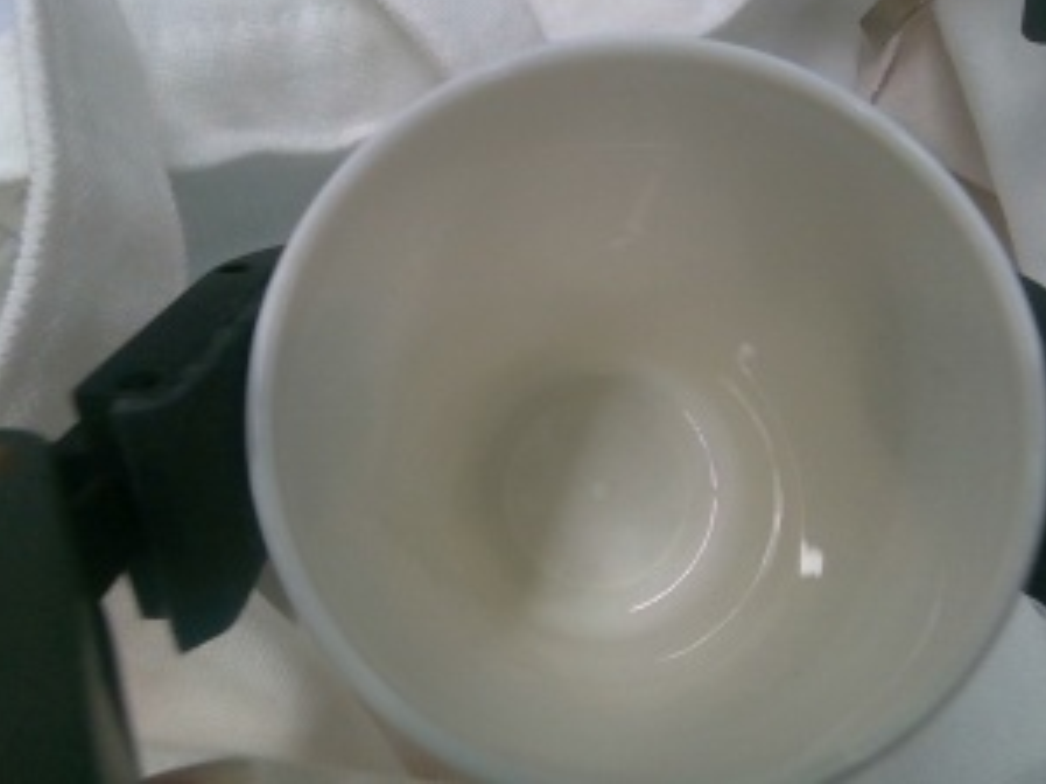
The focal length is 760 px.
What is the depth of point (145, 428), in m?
0.069
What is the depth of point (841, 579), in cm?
9.3
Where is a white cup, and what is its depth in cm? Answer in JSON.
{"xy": [652, 428], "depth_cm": 13.0}
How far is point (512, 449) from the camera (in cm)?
13.1
